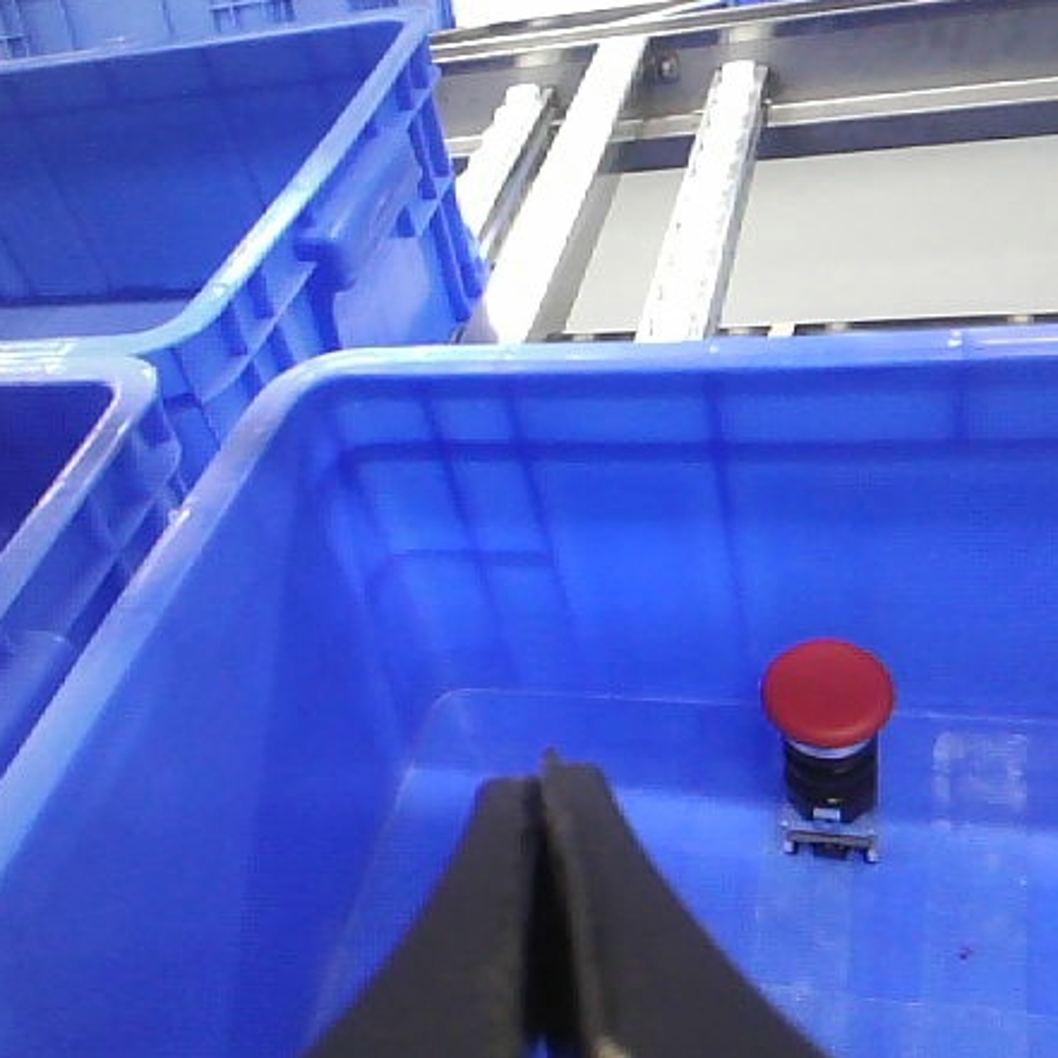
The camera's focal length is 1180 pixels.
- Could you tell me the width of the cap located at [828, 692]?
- about 3.8 centimeters
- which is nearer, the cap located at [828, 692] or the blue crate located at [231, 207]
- the cap
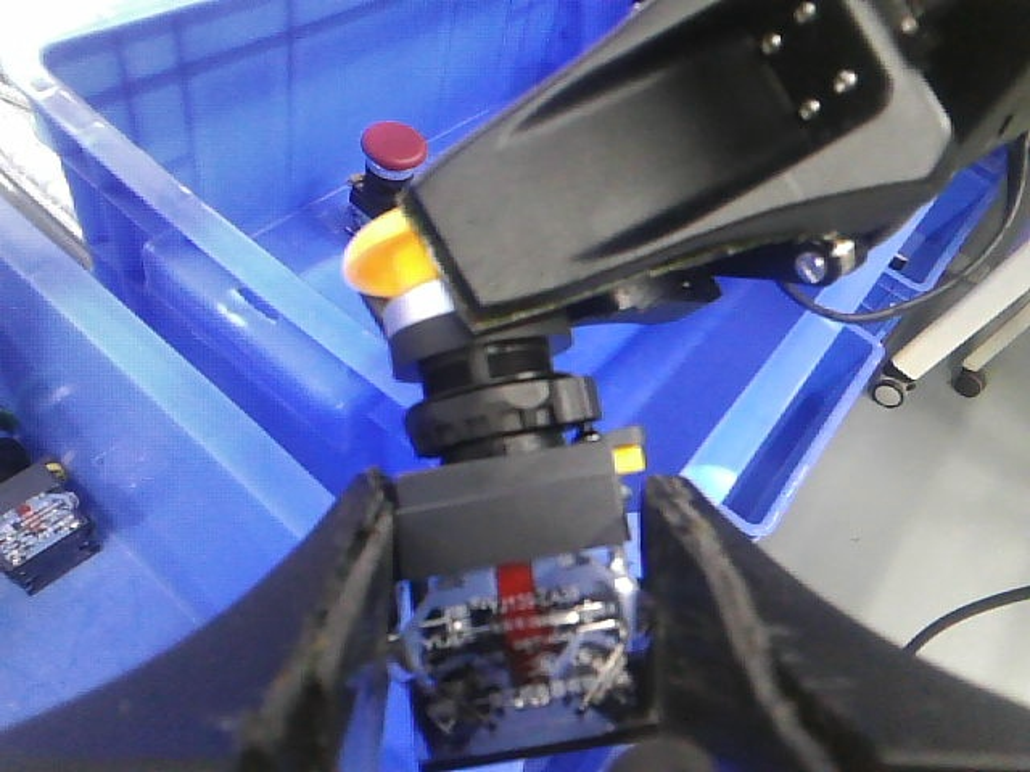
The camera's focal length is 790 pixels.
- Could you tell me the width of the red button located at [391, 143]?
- about 3.7 centimeters
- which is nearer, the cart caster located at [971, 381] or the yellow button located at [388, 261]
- the yellow button
